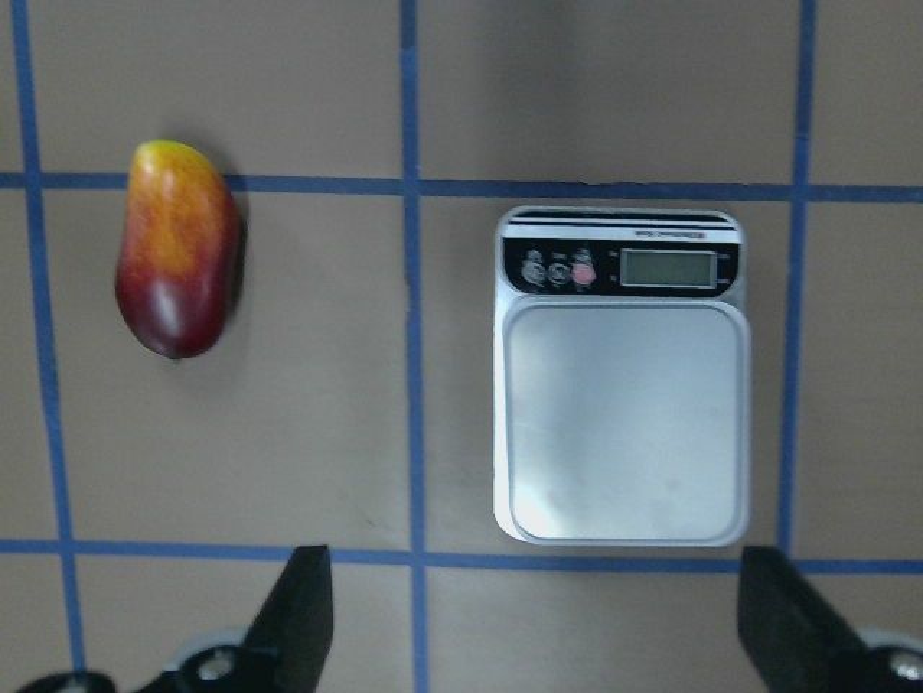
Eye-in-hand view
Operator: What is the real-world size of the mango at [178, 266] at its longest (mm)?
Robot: roughly 125 mm
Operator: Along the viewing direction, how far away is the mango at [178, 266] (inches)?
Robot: roughly 15.5 in
